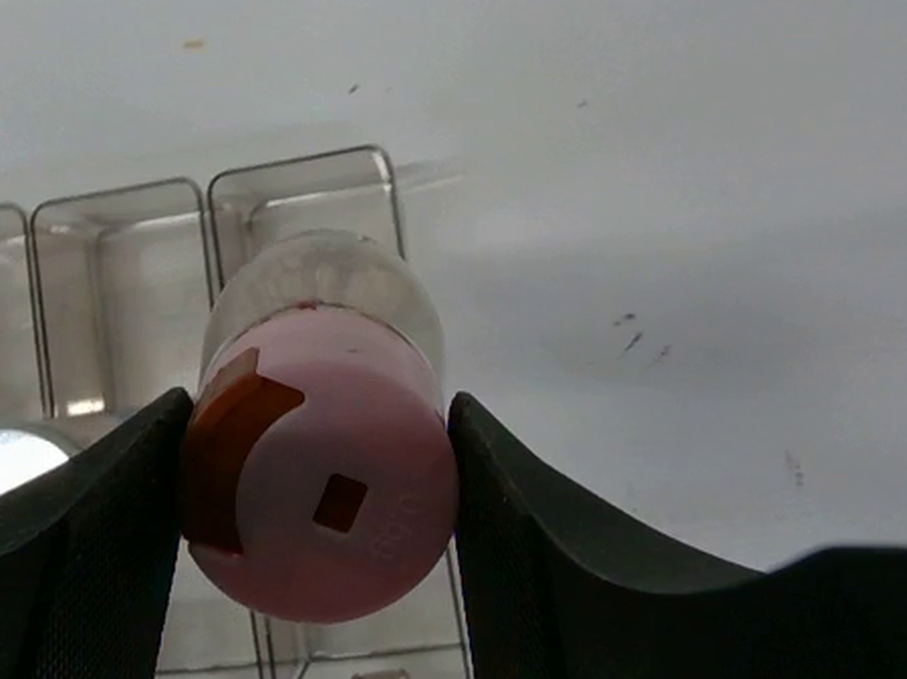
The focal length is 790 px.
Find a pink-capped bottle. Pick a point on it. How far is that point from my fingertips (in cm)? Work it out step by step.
Where the fingertips would meet: at (319, 408), depth ≈ 14.9 cm
Pink-capped bottle: at (317, 458), depth ≈ 12.5 cm
Ahead = object depth - fingertip depth = 12.5 - 14.9 = -2.4 cm
Right of the fingertips ≈ 0.1 cm
Down from the fingertips ≈ 0.5 cm
Distance = √(ahead² + right² + down²) = √((-2.4)² + 0.1² + 0.5²) = 2.5 cm
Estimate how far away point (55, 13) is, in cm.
41.9
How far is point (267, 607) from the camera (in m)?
0.130
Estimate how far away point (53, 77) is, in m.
0.415
